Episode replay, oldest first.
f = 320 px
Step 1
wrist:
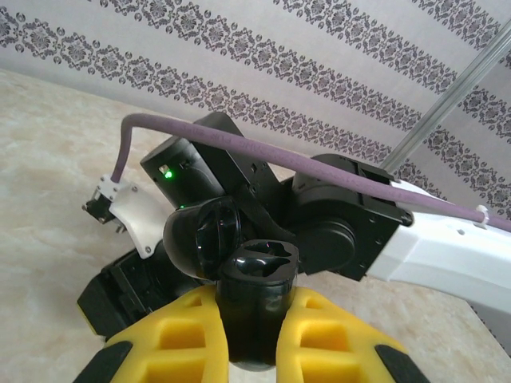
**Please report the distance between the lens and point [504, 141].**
About 0.787 m.

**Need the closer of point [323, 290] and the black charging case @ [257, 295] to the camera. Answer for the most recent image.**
The black charging case @ [257, 295].

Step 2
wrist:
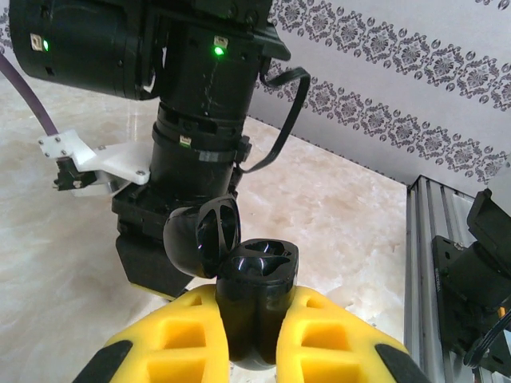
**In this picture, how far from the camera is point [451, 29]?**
About 0.525 m.

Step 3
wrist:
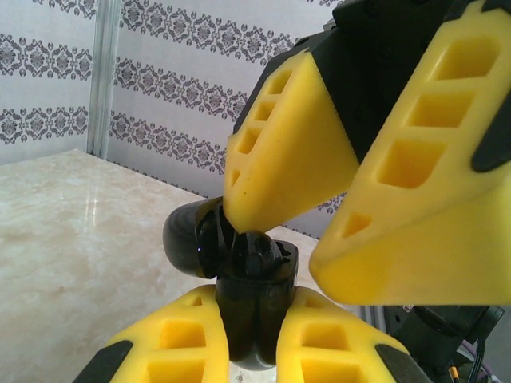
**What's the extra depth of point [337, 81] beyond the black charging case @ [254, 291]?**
About 0.040 m.

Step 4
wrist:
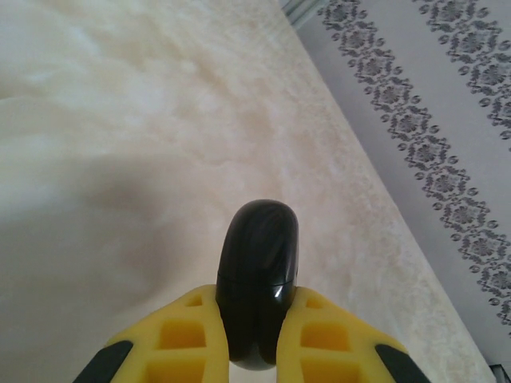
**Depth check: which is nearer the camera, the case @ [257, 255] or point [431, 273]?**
The case @ [257, 255].

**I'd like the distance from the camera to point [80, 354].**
About 0.101 m.

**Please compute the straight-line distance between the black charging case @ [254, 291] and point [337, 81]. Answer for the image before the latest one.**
About 0.081 m.

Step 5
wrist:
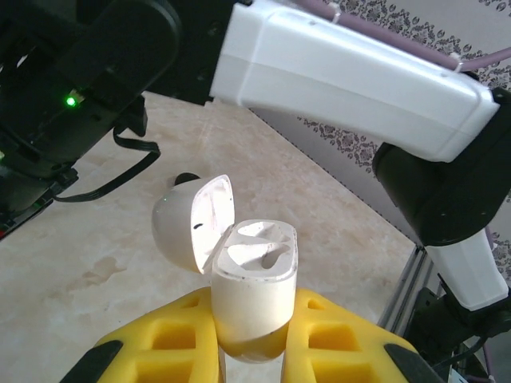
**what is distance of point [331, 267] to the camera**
About 0.521 m.

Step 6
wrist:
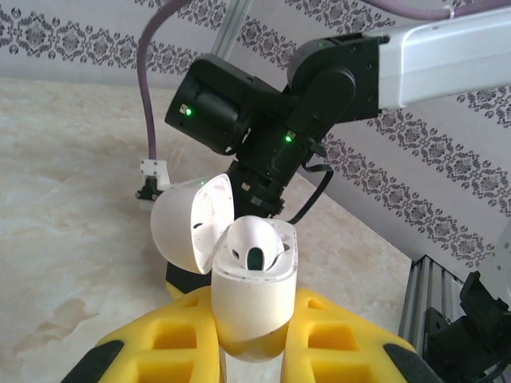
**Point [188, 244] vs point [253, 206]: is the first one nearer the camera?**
Yes.

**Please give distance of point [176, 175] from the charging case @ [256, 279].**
About 0.463 m.

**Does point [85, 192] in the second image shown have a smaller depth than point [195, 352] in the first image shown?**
No.

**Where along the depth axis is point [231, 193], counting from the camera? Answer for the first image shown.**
About 0.216 m.

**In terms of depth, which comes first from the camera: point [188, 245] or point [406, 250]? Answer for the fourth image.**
Point [188, 245].

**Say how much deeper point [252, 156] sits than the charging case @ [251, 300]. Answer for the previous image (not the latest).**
About 0.625 m.

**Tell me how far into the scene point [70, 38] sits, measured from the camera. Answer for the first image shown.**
About 0.584 m.

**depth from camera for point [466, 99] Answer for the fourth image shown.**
About 0.495 m.

